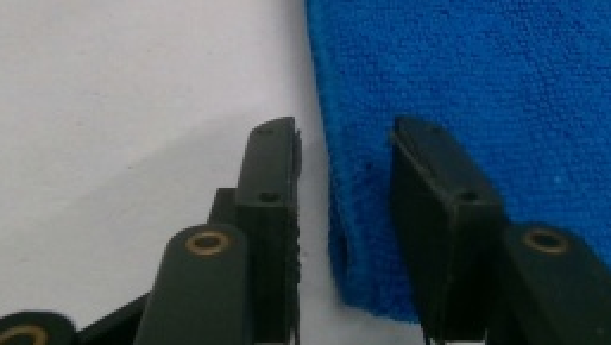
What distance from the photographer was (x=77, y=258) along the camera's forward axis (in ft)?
0.33

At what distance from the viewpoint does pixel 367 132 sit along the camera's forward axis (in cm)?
10.2

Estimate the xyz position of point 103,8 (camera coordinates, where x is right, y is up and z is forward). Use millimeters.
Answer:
(-50, 40, 122)

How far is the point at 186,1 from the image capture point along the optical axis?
0.13m

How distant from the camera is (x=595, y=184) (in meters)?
0.11

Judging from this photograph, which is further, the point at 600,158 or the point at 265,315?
the point at 600,158

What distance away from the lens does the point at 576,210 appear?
10.5 centimetres

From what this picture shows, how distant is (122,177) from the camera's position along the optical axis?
0.11 metres

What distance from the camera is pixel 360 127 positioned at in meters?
0.10

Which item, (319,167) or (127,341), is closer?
(127,341)

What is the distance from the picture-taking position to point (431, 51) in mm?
114

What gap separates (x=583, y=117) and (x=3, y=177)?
0.404 feet

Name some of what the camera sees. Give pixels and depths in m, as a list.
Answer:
- cloth [557,60]: 0.118 m

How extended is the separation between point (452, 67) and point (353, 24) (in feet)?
0.08

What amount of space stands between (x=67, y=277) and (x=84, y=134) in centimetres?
3.0

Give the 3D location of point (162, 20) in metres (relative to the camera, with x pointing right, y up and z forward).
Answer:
(-0.035, 0.038, 0.124)
